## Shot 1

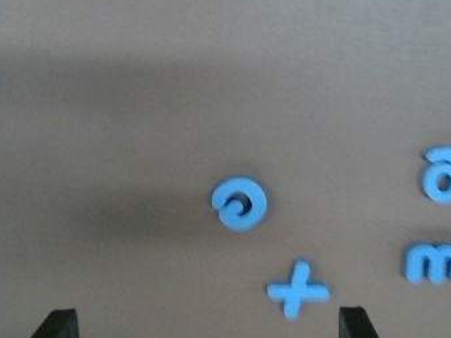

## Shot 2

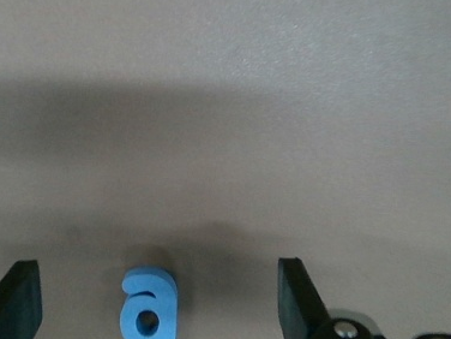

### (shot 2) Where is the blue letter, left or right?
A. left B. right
A

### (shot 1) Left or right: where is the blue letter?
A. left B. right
B

